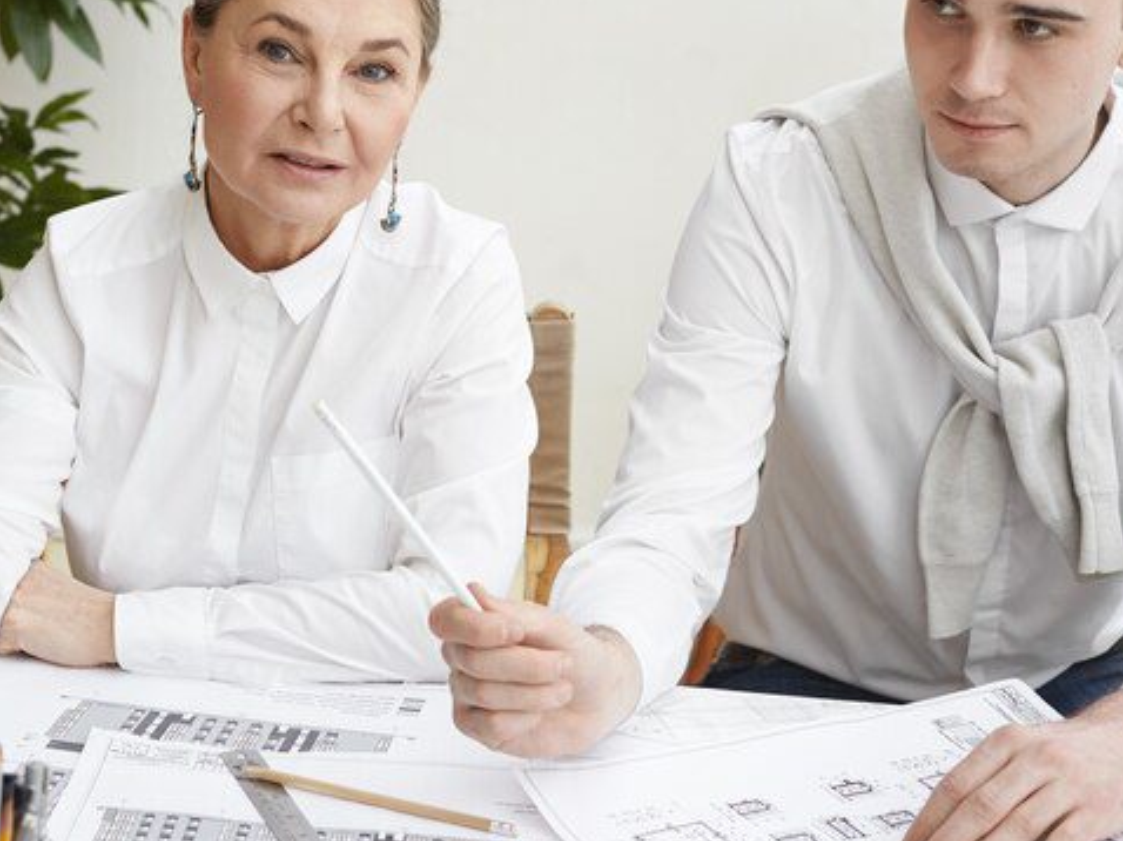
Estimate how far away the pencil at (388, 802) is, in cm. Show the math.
Edge pixels: (233, 769), (508, 832)
Physical size across the line of sight ≈ 17.3 cm
Size in the image = sqrt((508 - 233)^2 + (832 - 769)^2) = 282 px
Focal length ≈ 1880 px
Distance = focal length * physical size / size in the image = 1880 * 17.3 / 282 = 115.3 cm
